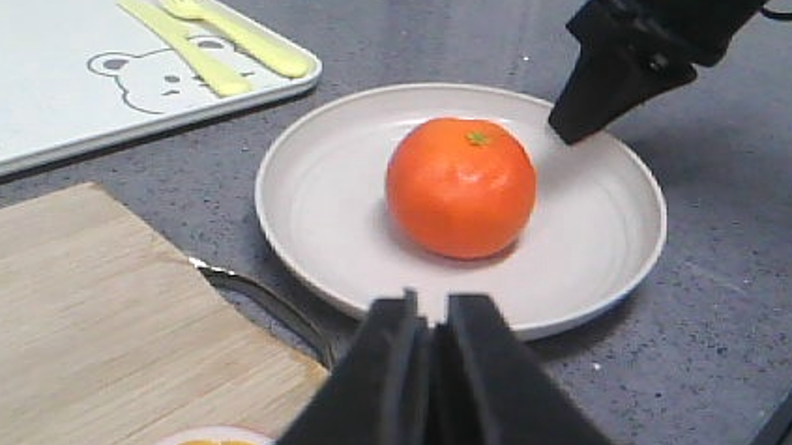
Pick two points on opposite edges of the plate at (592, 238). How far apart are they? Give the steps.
Actual size ~ 19.8 cm
Opposite edges: (258, 180), (666, 234)
Apparent size = sqrt((666 - 258)**2 + (234 - 180)**2) = 412 px
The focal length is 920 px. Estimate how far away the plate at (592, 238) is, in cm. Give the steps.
Distance = focal length * actual size / apparent size = 920 * 19.8 / 412 = 44.2 cm
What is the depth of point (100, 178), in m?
0.471
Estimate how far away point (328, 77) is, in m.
0.621
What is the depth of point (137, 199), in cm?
46.0
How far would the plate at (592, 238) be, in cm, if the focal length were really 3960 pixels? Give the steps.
Distance = focal length * actual size / apparent size = 3960 * 19.8 / 412 = 190.3 cm
